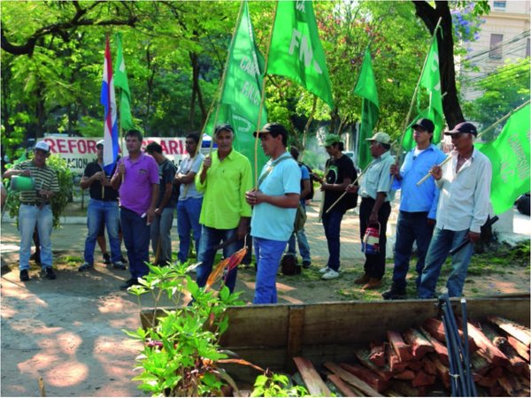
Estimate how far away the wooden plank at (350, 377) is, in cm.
407.2
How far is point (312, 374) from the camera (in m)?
3.945
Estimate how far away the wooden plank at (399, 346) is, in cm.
401.6
